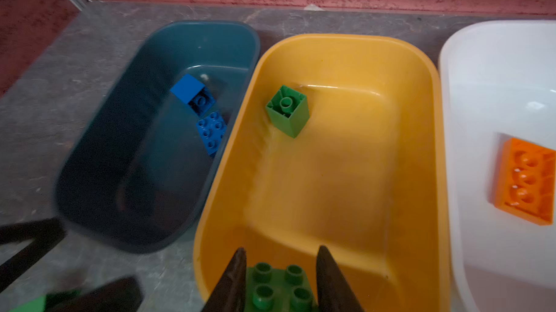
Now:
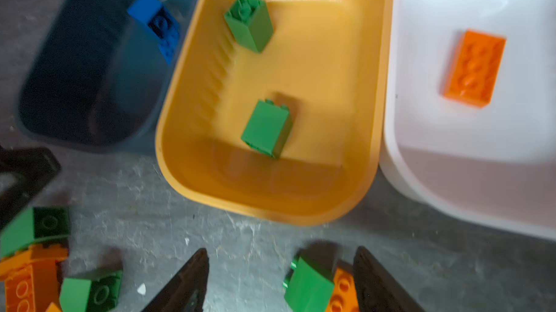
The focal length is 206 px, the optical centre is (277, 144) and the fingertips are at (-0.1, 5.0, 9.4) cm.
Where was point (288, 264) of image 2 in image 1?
out of view
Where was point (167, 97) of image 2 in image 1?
[210, 195]
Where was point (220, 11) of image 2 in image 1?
[263, 101]
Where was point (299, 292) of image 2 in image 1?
out of view
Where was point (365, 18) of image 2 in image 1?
[403, 114]
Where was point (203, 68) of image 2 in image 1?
[243, 158]
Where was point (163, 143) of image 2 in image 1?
[202, 250]
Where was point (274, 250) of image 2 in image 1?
out of view
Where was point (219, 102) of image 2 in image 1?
[253, 187]
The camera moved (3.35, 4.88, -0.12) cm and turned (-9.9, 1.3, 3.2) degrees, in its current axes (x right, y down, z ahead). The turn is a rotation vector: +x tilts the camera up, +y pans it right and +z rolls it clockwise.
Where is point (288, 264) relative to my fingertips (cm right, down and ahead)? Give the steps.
In image 1: out of view, so can't triangulate
Estimated depth ≈ 18.3 cm
Right of the camera ≈ 1.0 cm
Down from the camera ≈ 10.1 cm
From the fingertips = (right, down, depth) − fingertips = (1.0, 10.1, 18.3) − (-0.1, 5.0, 9.4) = (1.1, 5.1, 8.9) cm
Would the fingertips close on that exact spot? no
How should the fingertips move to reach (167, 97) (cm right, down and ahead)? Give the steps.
In image 1: (210, 195)
Lens distortion: small, but non-square pixels can throw off triangulation
Estimated depth ≈ 16.7 cm
Right of the camera ≈ -9.0 cm
Down from the camera ≈ -3.5 cm
From the fingertips = (right, down, depth) − fingertips = (-9.0, -3.5, 16.7) − (-0.1, 5.0, 9.4) = (-8.9, -8.5, 7.3) cm
Would the fingertips close on that exact spot? no
